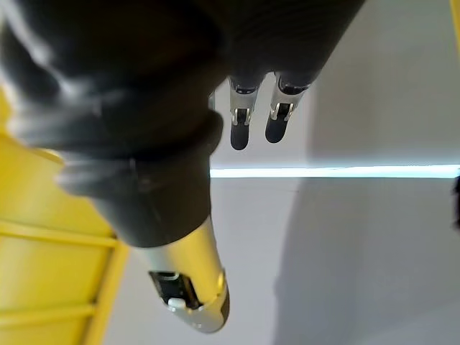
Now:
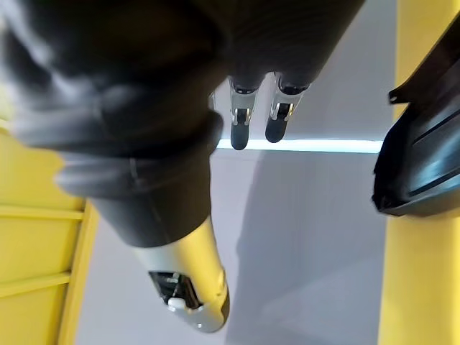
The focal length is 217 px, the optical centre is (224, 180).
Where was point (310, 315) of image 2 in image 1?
out of view
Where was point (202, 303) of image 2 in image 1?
on the gripper
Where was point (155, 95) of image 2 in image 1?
on the gripper
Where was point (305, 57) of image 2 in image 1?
on the gripper
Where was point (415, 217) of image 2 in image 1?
out of view
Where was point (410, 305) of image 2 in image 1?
out of view
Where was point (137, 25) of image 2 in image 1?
on the gripper
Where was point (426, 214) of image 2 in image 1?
out of view
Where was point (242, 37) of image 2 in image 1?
on the gripper
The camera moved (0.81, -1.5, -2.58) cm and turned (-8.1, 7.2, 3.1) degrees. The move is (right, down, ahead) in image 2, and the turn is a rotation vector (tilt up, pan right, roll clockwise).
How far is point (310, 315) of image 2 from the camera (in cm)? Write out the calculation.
Same point in image 1: out of view, so can't triangulate
Depth by eye ~ 57.8 cm
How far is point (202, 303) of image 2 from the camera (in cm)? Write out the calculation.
Same point in image 1: it moves with the camera, so can't triangulate
Depth by eye ~ 9.3 cm
